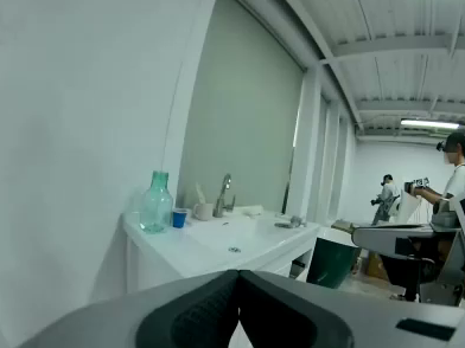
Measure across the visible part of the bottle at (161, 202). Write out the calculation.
Actual span ≈ 12.0 cm
Opposite edges: (142, 200), (173, 204)
Apparent span = √((173 - 142)² + (204 - 200)²) = 31 px
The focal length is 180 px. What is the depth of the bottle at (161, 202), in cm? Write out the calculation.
Distance from the camera = focal length · actual span / apparent span = 180 · 12.0 / 31 = 69.7 cm
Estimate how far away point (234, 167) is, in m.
1.325
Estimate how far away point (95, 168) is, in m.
0.578
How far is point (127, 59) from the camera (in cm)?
58.6
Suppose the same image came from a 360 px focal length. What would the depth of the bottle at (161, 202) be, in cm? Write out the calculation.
Distance from the camera = focal length · actual span / apparent span = 360 · 12.0 / 31 = 139.4 cm
